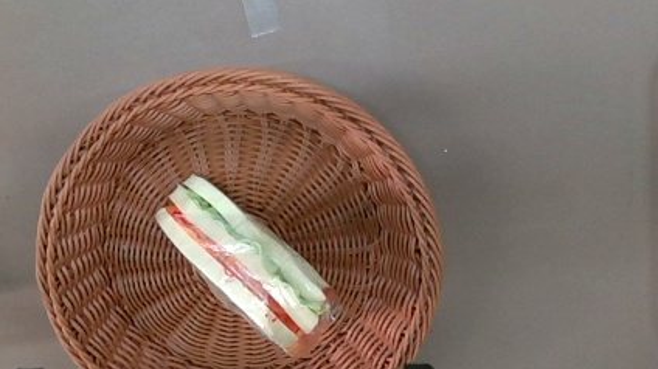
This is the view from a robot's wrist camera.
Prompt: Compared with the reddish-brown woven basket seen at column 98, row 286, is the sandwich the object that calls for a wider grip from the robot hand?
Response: no

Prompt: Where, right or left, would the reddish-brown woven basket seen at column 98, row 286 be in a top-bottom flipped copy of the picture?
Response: left

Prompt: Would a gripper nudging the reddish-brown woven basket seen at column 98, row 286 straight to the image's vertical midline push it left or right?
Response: right

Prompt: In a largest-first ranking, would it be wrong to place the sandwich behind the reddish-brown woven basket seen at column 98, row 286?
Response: no

